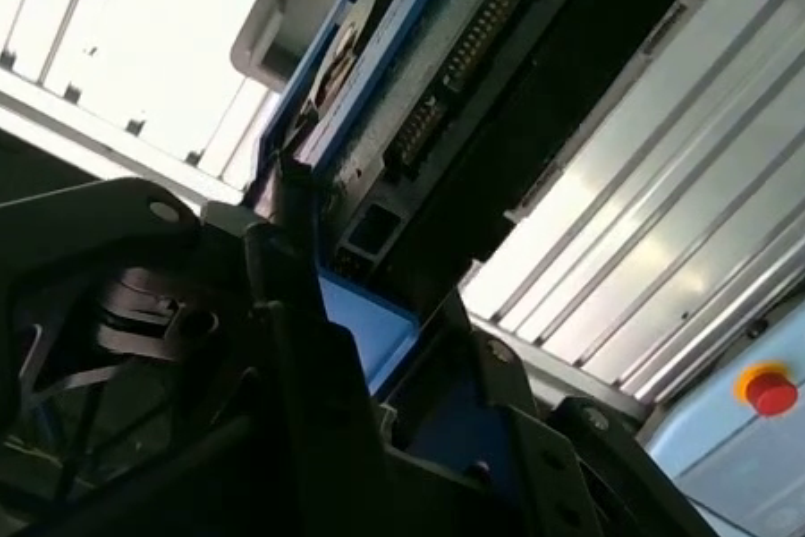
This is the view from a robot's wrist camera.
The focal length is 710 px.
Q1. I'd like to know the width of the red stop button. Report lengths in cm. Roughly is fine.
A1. 3 cm

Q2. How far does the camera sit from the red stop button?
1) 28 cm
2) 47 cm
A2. 2) 47 cm

